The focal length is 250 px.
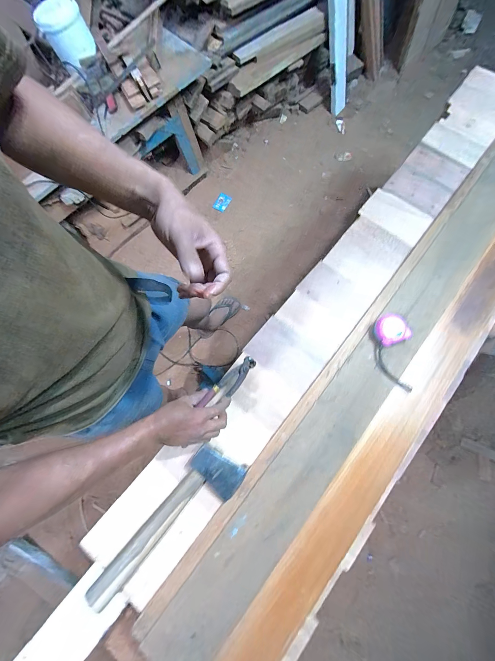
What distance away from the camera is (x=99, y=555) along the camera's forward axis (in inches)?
20.32

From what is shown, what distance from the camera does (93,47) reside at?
111.5 centimetres

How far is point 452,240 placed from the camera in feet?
2.32

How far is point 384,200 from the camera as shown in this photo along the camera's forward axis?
2.470 ft

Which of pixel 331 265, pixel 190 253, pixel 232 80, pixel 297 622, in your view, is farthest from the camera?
pixel 232 80

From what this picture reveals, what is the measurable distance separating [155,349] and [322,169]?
69.90 inches

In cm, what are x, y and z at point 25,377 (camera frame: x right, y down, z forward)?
(-20.8, 4.4, 23.8)

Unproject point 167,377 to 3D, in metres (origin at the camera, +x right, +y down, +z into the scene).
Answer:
(-0.411, 0.241, 1.308)

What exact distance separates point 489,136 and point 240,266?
1.07 meters

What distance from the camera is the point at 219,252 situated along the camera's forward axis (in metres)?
0.31

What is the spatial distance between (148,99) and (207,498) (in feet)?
4.94

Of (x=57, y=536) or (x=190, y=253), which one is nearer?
(x=190, y=253)

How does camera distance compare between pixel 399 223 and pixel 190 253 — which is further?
pixel 399 223

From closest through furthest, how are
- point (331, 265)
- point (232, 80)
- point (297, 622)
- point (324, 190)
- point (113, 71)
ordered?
point (297, 622)
point (331, 265)
point (113, 71)
point (232, 80)
point (324, 190)

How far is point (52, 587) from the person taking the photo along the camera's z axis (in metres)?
1.21

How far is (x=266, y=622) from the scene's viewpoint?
18.77 inches

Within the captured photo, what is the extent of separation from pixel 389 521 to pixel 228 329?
1.34 meters

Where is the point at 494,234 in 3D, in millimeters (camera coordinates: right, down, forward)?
(685, -265, 705)

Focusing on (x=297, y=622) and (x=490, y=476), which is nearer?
(x=297, y=622)

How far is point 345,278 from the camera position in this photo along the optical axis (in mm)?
682

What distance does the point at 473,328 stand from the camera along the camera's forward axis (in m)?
0.64

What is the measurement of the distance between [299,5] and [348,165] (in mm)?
840

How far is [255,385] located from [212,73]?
1.57 m
